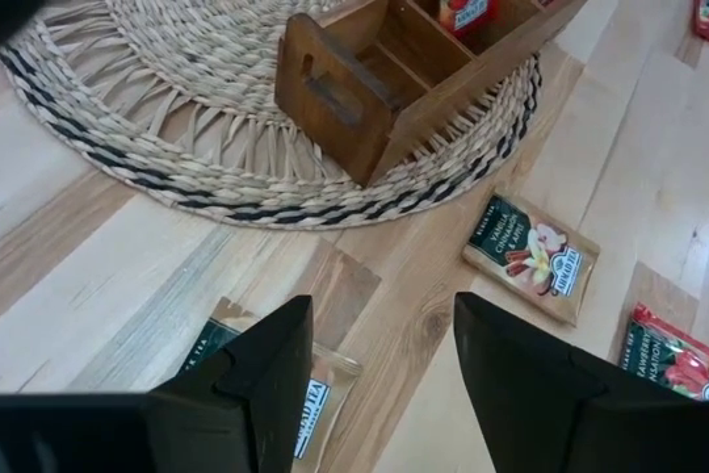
Tell me whether the red tea sachet located at column 665, row 356 is left or right of the end effector.
A. left
B. right
-> B
In the gripper's frame of reference, is the red tea sachet located at column 665, row 356 up or down from the jaws' axis, and how much?
A. down: 91 mm
B. up: 91 mm
-> A
How far does the arm still need to advance before the fingertips are even with the red tea sachet located at column 665, row 356?
A. 226 mm
B. 110 mm
-> B
